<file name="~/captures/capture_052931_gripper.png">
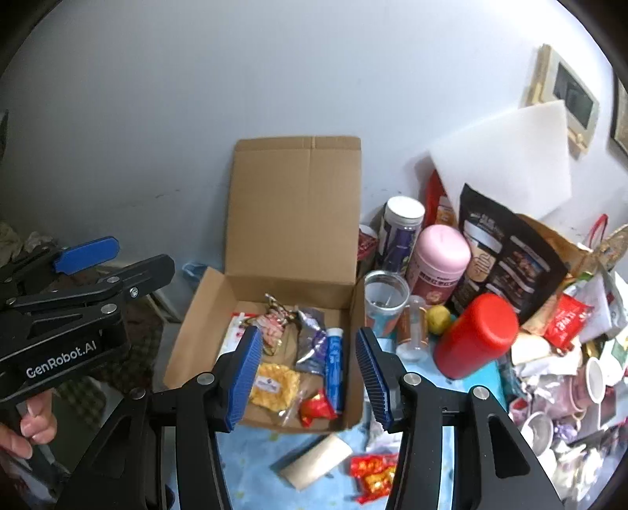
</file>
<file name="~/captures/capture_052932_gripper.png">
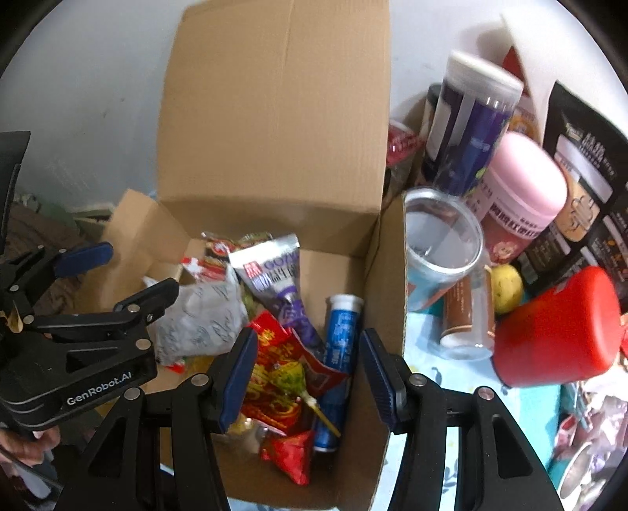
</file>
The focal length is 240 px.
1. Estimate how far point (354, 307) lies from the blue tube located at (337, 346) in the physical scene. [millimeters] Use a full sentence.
The 3D distance between the blue tube located at (337, 346) and point (354, 307) comes to 39 mm.
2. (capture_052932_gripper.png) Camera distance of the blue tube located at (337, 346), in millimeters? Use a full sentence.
Along the camera's viewing axis, the blue tube located at (337, 346) is 201 mm out.
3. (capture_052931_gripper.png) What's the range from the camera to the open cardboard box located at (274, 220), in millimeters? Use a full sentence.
Seen from the camera, the open cardboard box located at (274, 220) lies at a depth of 394 mm.
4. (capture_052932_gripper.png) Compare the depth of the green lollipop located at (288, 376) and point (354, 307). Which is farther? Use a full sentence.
As for the green lollipop located at (288, 376) and point (354, 307), the farther away is point (354, 307).
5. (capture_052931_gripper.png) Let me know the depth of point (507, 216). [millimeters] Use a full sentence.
The depth of point (507, 216) is 276 mm.
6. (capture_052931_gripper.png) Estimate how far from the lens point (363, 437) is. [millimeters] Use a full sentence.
From the lens, point (363, 437) is about 303 mm away.
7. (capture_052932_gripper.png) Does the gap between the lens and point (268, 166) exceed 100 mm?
Yes
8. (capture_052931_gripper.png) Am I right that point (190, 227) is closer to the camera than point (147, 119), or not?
No
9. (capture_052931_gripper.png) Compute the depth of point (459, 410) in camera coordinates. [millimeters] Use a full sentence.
Point (459, 410) appears at a camera distance of 61 mm.
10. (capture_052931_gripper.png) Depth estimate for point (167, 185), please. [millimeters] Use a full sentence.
The z-distance from the camera to point (167, 185) is 473 mm.
